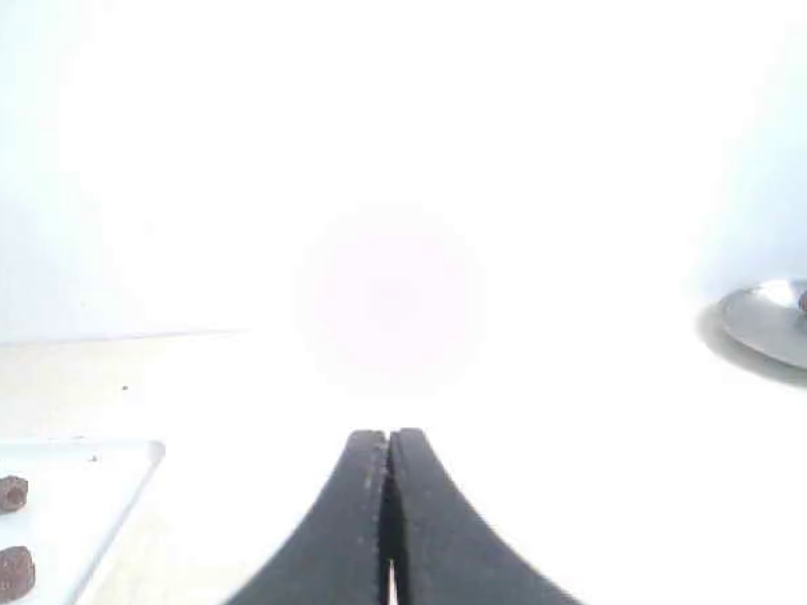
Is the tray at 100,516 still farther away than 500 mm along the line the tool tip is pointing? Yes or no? No.
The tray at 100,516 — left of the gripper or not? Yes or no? Yes.
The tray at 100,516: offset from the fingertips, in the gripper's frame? 185 mm left, 223 mm down, 269 mm forward.
